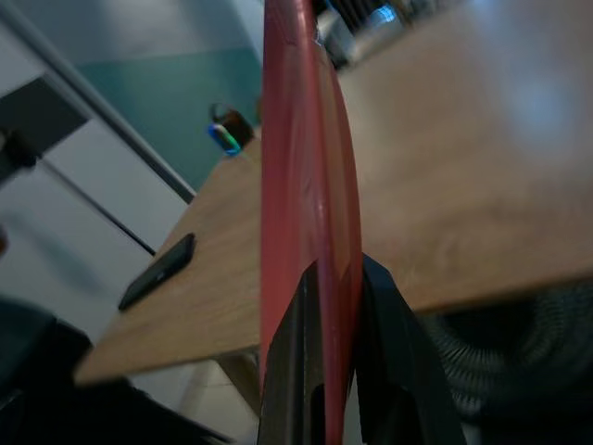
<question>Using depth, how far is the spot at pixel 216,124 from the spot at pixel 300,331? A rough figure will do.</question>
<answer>35 in</answer>
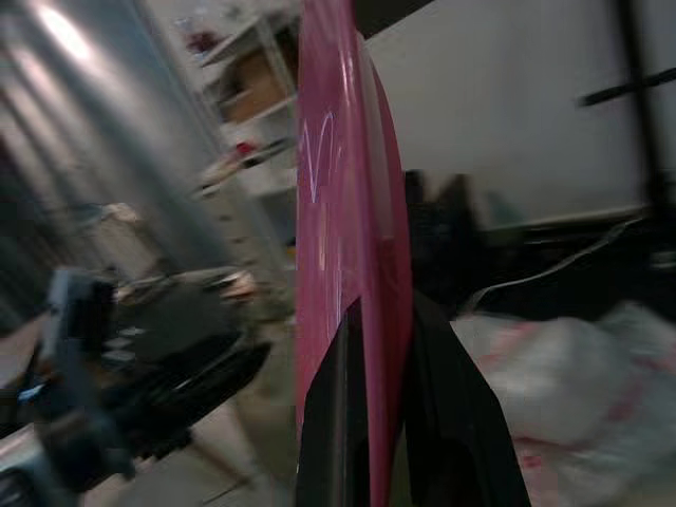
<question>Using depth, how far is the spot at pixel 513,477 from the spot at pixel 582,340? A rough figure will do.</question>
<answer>36 in</answer>
